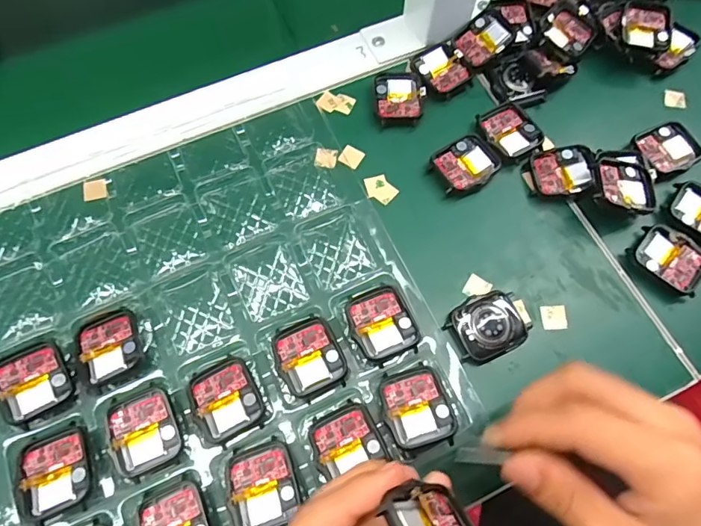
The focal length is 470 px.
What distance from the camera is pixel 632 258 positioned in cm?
31.4

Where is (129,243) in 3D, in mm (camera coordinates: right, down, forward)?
(-148, -13, 318)

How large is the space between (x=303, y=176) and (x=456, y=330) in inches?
5.90

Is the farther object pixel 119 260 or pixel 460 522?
pixel 119 260

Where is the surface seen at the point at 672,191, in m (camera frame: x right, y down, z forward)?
(0.230, -0.051, 0.338)

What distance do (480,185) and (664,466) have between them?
19.7 cm

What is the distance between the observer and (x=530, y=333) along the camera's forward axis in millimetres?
303

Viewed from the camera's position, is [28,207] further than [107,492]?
Yes

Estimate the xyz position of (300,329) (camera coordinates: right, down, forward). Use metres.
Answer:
(-0.031, 0.041, 0.293)

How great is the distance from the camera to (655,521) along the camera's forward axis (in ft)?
0.637

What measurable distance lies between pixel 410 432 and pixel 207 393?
121 mm

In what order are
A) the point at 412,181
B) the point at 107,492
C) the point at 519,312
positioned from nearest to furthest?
the point at 107,492 < the point at 519,312 < the point at 412,181

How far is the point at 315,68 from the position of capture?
1.229 feet

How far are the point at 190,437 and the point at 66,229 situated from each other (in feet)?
0.553

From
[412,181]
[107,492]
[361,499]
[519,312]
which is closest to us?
[361,499]

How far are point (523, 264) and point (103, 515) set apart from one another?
0.960 ft

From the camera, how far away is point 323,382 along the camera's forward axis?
0.911ft

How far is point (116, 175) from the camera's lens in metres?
0.338

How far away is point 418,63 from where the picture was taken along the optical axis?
0.366 m

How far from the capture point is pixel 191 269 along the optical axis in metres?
0.313

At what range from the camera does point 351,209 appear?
12.91 inches

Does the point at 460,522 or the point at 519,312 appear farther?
the point at 519,312

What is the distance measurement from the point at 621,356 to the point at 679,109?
20.9 centimetres
